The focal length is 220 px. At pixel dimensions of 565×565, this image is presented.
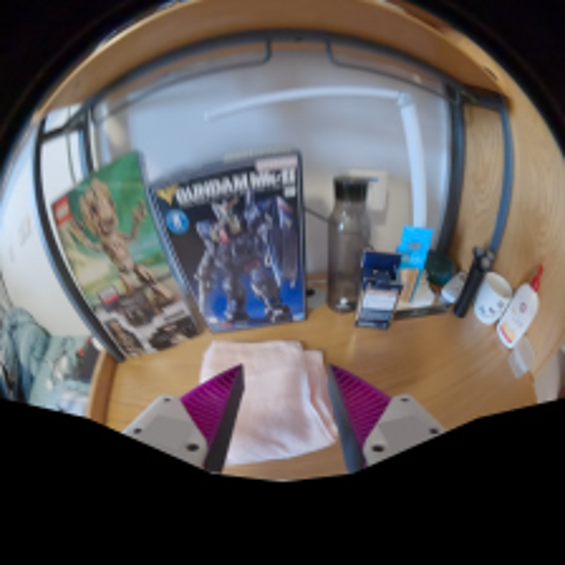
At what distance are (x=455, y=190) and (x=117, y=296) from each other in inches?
32.36

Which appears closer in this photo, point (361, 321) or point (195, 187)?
point (195, 187)

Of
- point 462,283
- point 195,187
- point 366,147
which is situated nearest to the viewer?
point 195,187

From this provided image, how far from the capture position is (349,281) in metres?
0.391

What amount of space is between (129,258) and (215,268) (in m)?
0.150

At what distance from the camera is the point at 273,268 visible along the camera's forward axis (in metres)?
0.336

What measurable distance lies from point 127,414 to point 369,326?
1.648 feet

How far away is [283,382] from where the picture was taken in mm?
317

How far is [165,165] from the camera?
357 millimetres

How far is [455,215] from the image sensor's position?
462 mm

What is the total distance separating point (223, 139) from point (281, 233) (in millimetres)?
243

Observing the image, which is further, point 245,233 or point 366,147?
point 366,147

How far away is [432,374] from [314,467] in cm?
25.0

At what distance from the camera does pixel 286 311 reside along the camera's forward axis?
40.5 cm

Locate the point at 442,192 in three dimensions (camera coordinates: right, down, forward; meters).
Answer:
(0.450, -0.251, 0.459)

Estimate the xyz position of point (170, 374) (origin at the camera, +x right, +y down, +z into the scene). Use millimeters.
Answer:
(-213, 175, 351)

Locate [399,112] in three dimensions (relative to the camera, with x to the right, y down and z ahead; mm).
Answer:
(266, -386, 327)

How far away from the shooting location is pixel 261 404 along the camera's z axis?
290 millimetres

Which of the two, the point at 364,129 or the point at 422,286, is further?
the point at 422,286

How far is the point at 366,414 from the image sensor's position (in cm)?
8.7

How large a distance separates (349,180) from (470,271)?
313 mm

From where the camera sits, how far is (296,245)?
0.314m

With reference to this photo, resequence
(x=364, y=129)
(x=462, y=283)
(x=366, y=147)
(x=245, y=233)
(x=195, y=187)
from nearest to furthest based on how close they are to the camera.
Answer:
(x=195, y=187) → (x=245, y=233) → (x=364, y=129) → (x=366, y=147) → (x=462, y=283)
